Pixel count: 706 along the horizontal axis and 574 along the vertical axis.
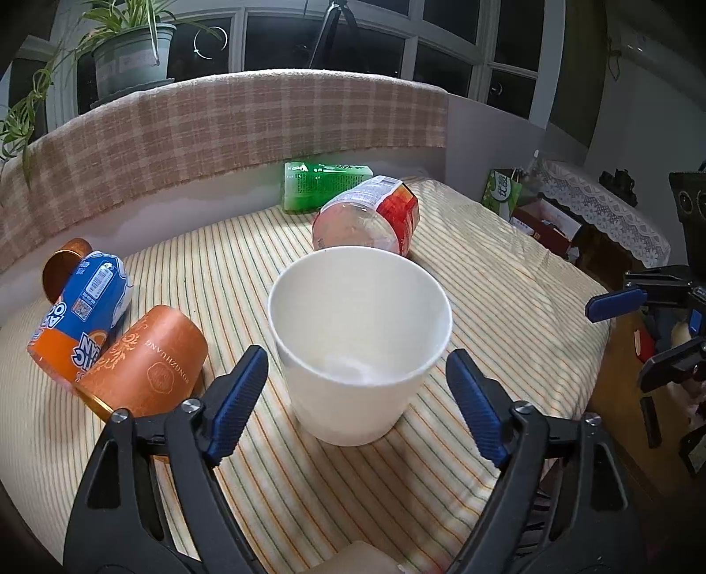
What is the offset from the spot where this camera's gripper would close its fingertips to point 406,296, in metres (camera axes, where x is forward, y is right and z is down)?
(0.002, 0.026, -0.026)

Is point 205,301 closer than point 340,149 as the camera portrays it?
Yes

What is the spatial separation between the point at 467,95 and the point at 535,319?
6.071 ft

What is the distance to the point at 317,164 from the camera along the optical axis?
32.3 cm

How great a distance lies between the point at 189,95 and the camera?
0.689 ft

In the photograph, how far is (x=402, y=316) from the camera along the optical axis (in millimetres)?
136

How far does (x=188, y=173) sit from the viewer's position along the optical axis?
0.269 m

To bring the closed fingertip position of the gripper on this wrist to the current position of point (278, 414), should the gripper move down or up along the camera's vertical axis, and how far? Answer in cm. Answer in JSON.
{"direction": "down", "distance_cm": 4.9}

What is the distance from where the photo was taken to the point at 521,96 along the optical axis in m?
1.203

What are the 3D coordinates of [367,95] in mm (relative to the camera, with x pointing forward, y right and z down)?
(343, 20, -279)

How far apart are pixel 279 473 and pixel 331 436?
1.61 inches

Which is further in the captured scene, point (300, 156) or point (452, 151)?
point (452, 151)

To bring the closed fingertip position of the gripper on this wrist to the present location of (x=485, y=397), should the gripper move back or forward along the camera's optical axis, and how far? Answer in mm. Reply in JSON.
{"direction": "back", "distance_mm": 55}

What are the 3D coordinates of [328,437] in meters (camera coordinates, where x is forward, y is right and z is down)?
(0.131, -0.014, 0.087)

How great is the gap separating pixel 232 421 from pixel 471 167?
28.81 inches

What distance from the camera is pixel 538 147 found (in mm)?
731

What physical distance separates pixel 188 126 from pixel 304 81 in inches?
6.21

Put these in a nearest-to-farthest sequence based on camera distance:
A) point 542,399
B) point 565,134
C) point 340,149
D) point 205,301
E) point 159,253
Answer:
point 542,399, point 205,301, point 159,253, point 340,149, point 565,134

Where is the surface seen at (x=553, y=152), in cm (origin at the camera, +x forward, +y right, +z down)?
(76.0, 78.0, -50.0)

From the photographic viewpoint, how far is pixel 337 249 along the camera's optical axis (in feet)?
0.422

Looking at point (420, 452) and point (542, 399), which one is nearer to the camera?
point (420, 452)

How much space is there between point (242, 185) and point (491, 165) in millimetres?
669

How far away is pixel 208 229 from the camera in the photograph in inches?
11.92

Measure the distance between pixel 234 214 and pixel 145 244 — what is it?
0.444ft

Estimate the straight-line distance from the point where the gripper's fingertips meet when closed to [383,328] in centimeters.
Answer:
2.3

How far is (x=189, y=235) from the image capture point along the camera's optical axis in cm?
29.0

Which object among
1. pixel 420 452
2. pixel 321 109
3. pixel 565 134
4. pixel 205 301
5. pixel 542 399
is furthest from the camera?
pixel 565 134
